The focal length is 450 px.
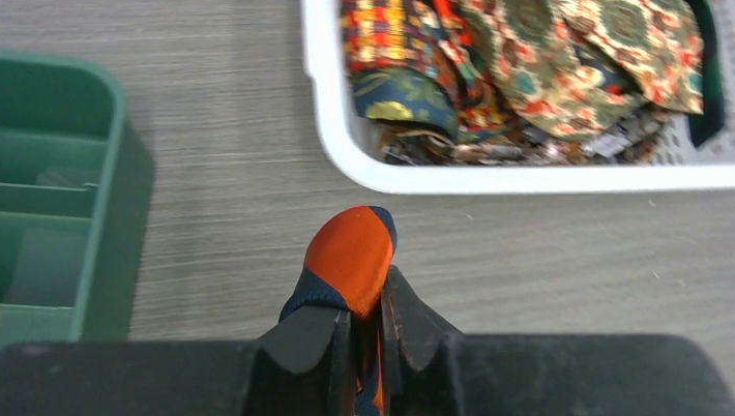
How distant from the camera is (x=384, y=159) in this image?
0.274m

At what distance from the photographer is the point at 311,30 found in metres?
0.228

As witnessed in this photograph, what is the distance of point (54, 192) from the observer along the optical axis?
243 mm

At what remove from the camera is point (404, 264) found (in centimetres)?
31.0

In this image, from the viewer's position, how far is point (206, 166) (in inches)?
12.17

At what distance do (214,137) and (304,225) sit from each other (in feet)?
0.292

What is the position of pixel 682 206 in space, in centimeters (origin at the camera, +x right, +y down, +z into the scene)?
(25.5, -0.1, 35.5)

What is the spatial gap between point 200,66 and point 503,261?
0.858ft

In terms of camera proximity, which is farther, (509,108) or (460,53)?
(509,108)

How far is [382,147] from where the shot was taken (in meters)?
0.276

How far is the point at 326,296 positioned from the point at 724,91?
1.168ft

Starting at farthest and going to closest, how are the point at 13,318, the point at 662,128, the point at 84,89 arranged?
1. the point at 662,128
2. the point at 13,318
3. the point at 84,89

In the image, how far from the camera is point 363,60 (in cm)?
22.6

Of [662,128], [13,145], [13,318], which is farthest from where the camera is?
[662,128]

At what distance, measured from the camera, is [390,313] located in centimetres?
10.0

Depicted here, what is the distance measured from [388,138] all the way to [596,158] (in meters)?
0.167

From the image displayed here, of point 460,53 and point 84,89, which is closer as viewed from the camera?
point 84,89

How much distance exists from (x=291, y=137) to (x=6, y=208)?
0.180 meters

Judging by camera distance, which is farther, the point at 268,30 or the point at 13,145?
the point at 268,30

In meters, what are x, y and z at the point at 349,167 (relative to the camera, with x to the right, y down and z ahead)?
(-0.009, -0.019, 0.213)

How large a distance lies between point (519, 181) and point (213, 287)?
0.649 ft

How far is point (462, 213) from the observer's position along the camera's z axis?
12.85 inches

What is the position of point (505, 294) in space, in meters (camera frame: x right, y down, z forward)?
(0.098, 0.061, 0.314)
